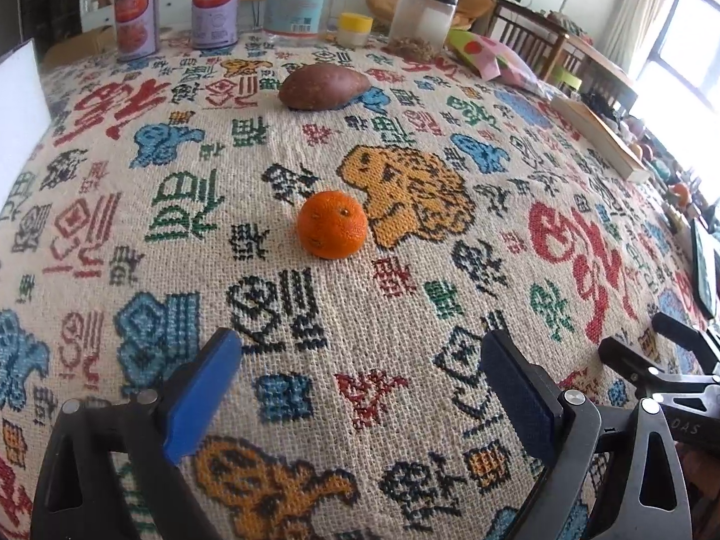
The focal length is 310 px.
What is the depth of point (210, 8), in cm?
25.0
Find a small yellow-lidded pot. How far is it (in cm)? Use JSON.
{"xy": [355, 29], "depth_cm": 34.1}
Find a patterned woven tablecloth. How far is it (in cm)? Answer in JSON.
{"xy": [413, 140], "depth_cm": 23.2}
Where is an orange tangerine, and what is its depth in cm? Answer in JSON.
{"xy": [332, 225], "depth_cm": 13.4}
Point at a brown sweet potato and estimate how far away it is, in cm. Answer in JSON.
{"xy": [324, 86], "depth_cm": 21.0}
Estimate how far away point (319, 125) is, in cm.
22.0
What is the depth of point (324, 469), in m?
0.092
